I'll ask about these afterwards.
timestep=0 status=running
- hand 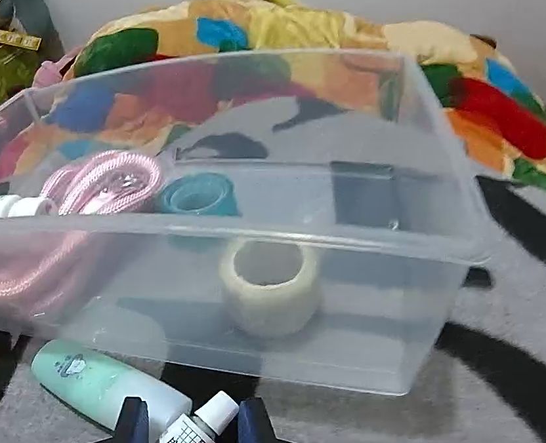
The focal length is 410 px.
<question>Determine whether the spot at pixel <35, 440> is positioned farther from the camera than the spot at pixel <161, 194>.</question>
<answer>No.</answer>
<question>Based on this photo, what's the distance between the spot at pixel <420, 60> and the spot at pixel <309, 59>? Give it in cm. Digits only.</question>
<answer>52.8</answer>
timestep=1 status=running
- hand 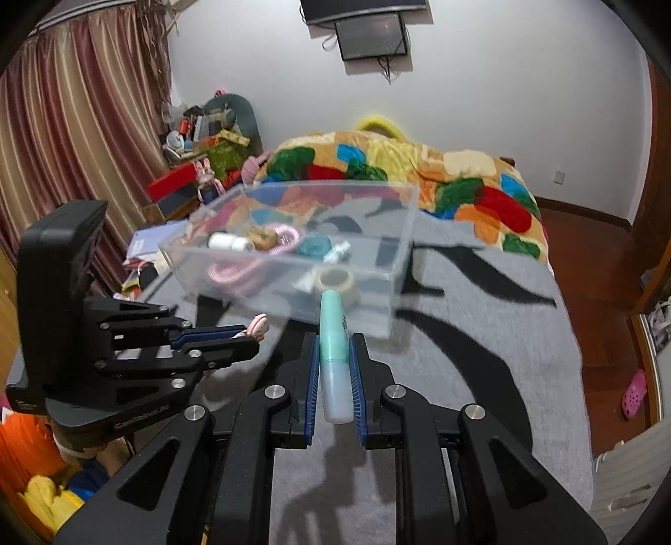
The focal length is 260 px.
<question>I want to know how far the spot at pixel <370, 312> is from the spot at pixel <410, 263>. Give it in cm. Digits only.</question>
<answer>10.7</answer>
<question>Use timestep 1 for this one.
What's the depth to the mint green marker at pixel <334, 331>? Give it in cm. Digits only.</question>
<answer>12.6</answer>
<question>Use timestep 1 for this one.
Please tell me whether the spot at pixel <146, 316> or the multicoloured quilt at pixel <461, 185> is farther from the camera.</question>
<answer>multicoloured quilt at pixel <461, 185></answer>
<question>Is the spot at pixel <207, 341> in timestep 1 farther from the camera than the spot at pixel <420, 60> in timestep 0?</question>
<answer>No.</answer>
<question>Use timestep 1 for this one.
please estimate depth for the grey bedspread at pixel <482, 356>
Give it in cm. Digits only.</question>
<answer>16.9</answer>
